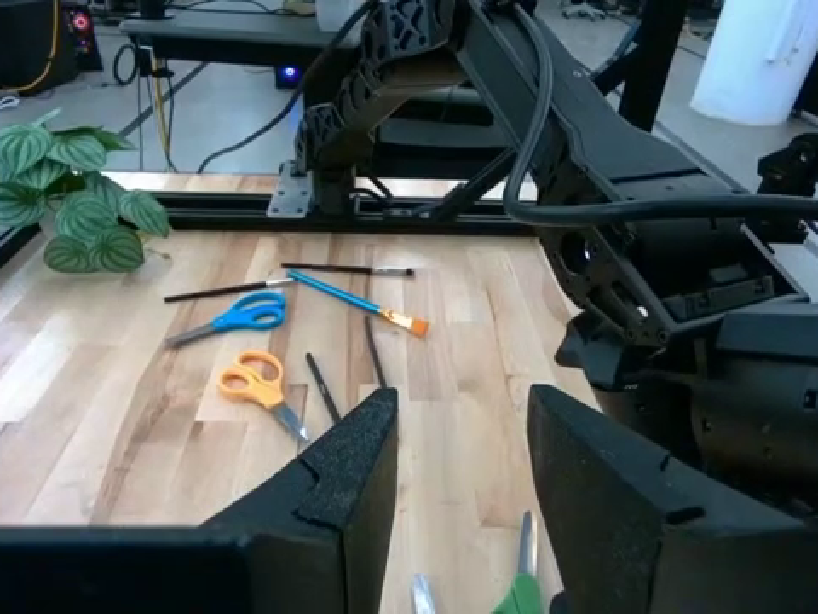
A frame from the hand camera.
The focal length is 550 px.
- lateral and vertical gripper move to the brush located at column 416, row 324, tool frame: Left 7 millimetres / down 145 millimetres.
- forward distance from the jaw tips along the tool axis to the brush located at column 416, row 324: 419 millimetres.
